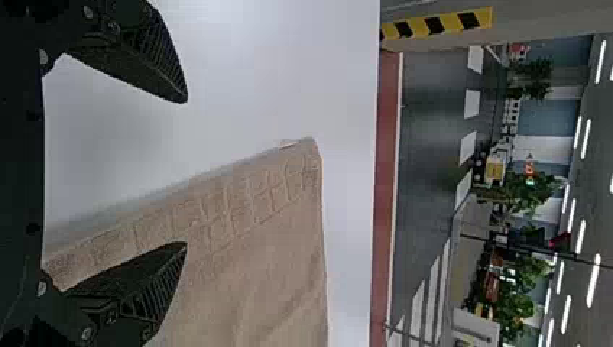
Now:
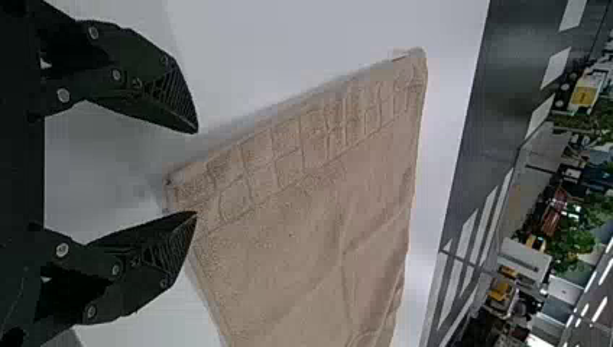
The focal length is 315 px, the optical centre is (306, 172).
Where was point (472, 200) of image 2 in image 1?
[416, 272]
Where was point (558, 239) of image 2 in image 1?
[502, 304]
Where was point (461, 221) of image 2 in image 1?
[410, 295]
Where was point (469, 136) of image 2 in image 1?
[404, 210]
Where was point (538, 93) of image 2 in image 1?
[457, 169]
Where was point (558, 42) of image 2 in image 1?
[465, 127]
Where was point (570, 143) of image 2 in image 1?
[493, 211]
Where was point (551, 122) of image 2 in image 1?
[474, 193]
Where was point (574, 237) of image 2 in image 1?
[515, 301]
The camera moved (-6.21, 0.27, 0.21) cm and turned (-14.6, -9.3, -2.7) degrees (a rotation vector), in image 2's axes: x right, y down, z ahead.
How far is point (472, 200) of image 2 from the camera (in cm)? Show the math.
Match in image 1: (416, 272)
Lens distortion: small
Corrected for the turn = (416, 272) rotated by (14.6, 9.3, 2.7) degrees = (467, 199)
Disparity in x = 467 − 472 = -5 px, too small to triangulate
Estimated depth ≈ 426.8 cm
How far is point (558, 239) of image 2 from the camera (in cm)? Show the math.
Match in image 1: (502, 304)
Lens distortion: small
Corrected for the turn = (502, 304) rotated by (14.6, 9.3, 2.7) degrees = (557, 237)
Disparity in y = 237 − 239 = -2 px, too small to triangulate
Estimated depth ≈ 876.0 cm
